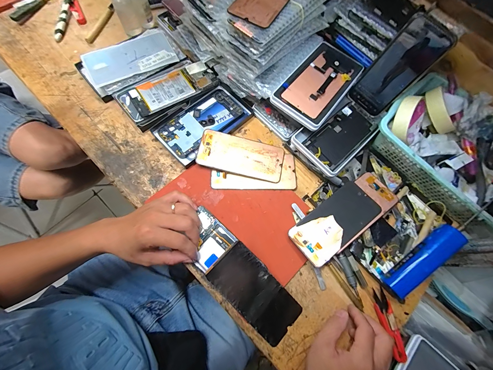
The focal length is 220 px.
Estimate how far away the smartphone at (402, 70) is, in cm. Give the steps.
Edges: (441, 24), (364, 110)
True size parallel to the image plane ≈ 19.6 cm
Apparent size = √((441 - 364)² + (110 - 24)²) = 115 px
Distance = focal length × true size / apparent size = 220 × 19.6 / 115 = 37.5 cm
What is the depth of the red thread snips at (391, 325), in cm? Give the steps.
Edges: (374, 289), (399, 362)
True size parallel to the image plane ≈ 11.8 cm
Apparent size = √((399 - 374)² + (362 - 289)²) = 77 px
Distance = focal length × true size / apparent size = 220 × 11.8 / 77 = 33.7 cm
